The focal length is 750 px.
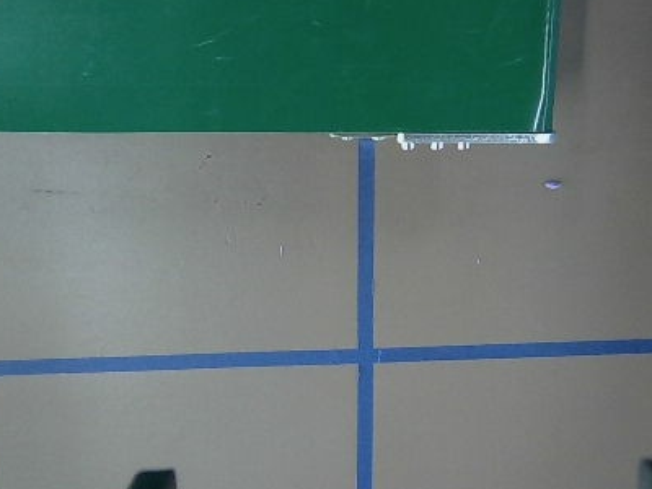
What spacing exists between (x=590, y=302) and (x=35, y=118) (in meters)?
0.341

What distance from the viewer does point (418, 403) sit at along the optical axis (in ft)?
1.615

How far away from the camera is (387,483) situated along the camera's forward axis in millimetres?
509

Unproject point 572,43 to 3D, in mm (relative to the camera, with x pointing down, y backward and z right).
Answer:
(-117, -428, 143)

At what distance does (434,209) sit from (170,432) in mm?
220

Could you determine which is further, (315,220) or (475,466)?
(475,466)

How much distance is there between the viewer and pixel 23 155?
0.438m

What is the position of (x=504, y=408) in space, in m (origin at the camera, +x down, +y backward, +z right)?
(0.107, -0.495, 0.116)

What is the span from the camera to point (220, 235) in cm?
45.6

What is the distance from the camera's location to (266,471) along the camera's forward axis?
19.82 inches

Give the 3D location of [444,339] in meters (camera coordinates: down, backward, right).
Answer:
(0.060, -0.480, 0.075)

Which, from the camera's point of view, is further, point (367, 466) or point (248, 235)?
point (367, 466)

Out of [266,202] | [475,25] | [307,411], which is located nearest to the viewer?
[475,25]

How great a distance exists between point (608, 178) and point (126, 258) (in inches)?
11.64

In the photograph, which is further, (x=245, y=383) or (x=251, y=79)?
(x=245, y=383)

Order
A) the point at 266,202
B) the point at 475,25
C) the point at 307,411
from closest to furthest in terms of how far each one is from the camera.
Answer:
the point at 475,25 → the point at 266,202 → the point at 307,411

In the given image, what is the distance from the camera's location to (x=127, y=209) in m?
0.449

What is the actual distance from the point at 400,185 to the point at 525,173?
0.250 ft

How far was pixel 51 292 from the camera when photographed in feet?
1.519

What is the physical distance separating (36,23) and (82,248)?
0.147 m

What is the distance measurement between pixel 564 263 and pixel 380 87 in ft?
0.597

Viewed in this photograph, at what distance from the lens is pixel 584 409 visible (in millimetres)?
498

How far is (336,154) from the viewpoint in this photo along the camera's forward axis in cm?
44.3
